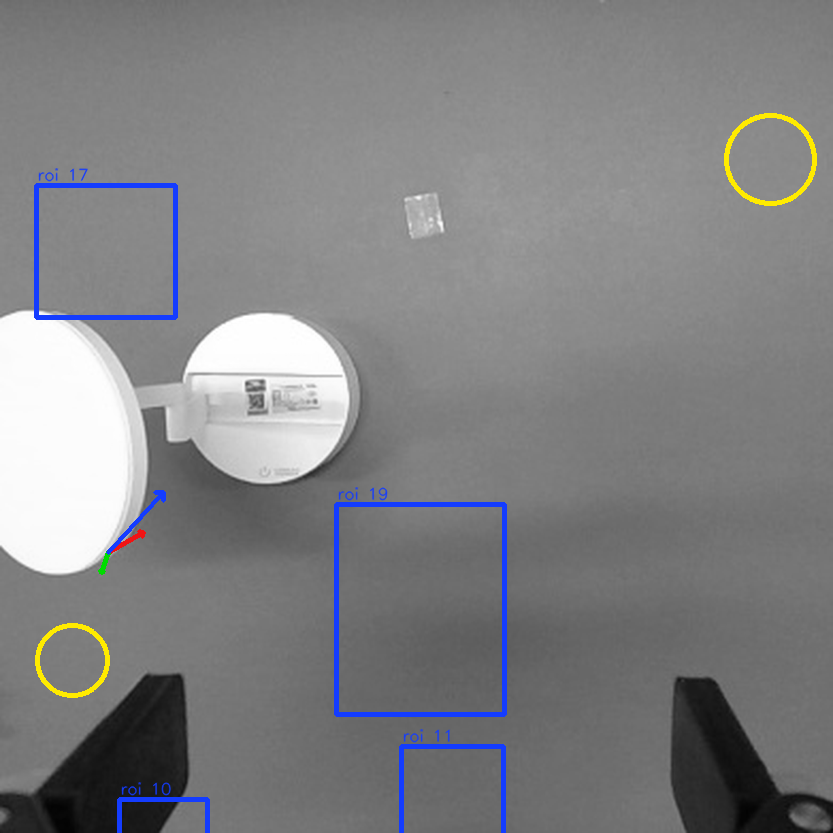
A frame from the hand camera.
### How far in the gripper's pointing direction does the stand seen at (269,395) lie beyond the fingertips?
40.7 cm

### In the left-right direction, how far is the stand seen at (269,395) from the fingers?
Left by 13.8 cm

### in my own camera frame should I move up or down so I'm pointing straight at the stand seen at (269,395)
Up

